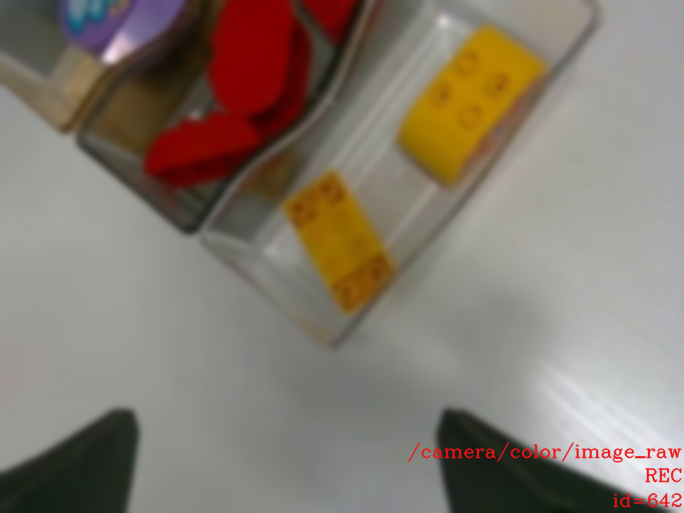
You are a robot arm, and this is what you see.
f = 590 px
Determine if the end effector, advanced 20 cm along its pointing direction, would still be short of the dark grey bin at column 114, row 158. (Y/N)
N
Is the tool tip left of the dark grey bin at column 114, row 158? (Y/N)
N
